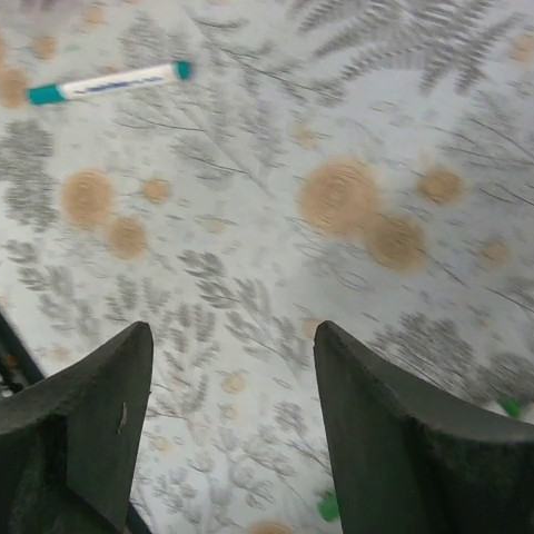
[request] What side-to-side motion aligns the claw with the teal-capped marker at (176, 71)? Report lengths in cm. Reply in plain English.
[reply] Compared with the fingertips, the teal-capped marker at (176, 71) sits off to the side by 3.6 centimetres left.
